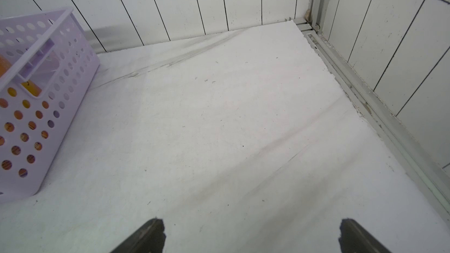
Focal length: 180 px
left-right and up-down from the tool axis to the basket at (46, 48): 25 centimetres to the left, 7 centimetres up
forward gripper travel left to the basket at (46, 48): 17 centimetres
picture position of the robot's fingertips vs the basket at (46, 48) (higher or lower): Lower
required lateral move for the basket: Left
